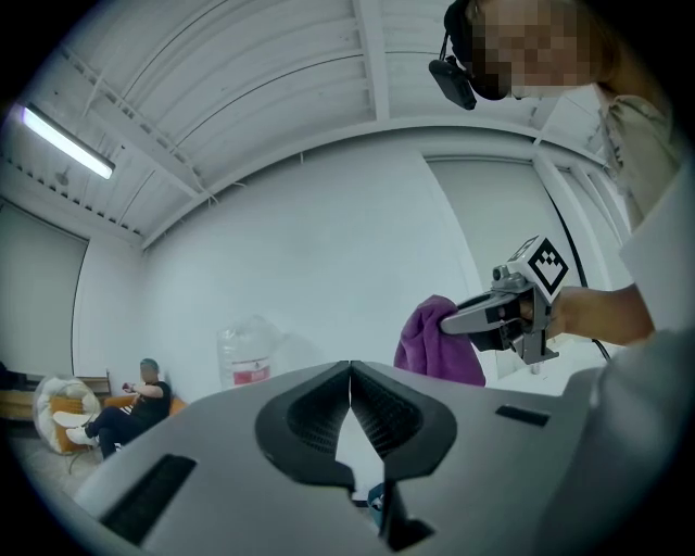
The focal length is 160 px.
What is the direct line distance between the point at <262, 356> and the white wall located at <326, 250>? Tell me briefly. Looks like 694 millimeters.
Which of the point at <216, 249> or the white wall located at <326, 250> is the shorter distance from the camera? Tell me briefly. The white wall located at <326, 250>, it seems.
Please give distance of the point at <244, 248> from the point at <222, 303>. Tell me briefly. Somewhere around 477 millimeters.
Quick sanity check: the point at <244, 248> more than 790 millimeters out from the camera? Yes
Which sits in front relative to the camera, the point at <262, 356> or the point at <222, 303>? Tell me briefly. The point at <262, 356>, I think.
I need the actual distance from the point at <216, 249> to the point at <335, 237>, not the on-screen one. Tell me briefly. My estimate is 1154 millimeters.
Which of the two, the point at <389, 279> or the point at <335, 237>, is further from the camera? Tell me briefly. That would be the point at <335, 237>.
